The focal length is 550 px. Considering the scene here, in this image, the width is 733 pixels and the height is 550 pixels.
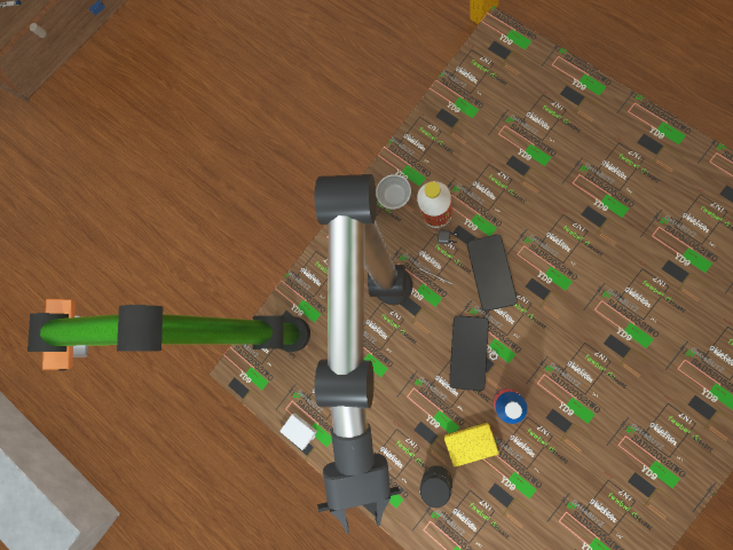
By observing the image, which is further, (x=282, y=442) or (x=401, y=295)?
(x=282, y=442)

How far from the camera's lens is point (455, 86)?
1.29m

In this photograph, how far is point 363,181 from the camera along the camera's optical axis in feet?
2.36

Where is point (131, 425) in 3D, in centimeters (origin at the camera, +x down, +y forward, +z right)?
(60.4, 221.9, -94.5)

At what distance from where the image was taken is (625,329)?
45.76 inches

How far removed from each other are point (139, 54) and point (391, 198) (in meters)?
1.75

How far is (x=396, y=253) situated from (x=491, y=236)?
0.22 metres

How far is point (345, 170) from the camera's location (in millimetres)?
2197

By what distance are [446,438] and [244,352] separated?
501mm

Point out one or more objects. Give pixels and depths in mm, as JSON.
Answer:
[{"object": "block", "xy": [298, 431], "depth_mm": 1228}, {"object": "jar", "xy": [436, 486], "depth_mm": 1092}, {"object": "phone", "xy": [491, 273], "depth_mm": 1216}, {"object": "bottle", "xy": [435, 204], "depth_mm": 1099}]

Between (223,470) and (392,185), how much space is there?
4.658 feet

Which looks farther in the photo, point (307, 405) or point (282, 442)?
point (282, 442)

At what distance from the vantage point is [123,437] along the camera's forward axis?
2.22 m

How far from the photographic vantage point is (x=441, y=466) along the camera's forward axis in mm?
1180

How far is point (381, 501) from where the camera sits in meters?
0.83

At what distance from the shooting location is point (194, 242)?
227.1 cm

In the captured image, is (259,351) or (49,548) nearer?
(259,351)

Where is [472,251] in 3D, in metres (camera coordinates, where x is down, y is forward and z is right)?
(-0.052, 1.229, 0.236)
